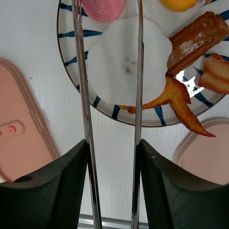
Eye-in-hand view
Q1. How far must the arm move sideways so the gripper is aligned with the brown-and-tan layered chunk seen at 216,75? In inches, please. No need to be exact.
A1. right: 4in

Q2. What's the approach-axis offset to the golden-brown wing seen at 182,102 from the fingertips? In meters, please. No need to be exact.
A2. 0.06m

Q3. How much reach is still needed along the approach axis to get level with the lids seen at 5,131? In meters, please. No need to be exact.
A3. 0.07m

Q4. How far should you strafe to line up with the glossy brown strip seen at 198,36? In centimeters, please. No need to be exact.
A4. right: 8cm

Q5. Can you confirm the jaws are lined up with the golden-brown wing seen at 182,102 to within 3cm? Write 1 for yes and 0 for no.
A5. 0

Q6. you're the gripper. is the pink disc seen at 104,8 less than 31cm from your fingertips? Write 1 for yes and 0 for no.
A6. 1

